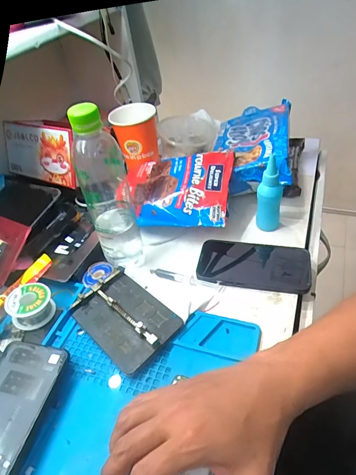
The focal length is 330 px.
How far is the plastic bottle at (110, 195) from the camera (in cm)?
43.5
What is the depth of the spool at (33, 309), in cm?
42.5
